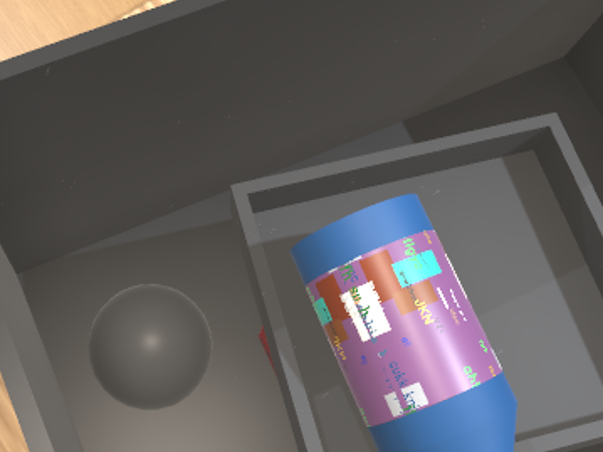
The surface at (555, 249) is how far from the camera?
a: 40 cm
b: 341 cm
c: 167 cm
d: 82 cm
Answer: a
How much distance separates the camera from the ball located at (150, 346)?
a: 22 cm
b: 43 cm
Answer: b
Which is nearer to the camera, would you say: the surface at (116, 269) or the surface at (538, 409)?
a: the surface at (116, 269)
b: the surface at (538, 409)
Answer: b
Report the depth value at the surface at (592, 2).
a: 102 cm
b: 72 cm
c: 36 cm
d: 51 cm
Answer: d
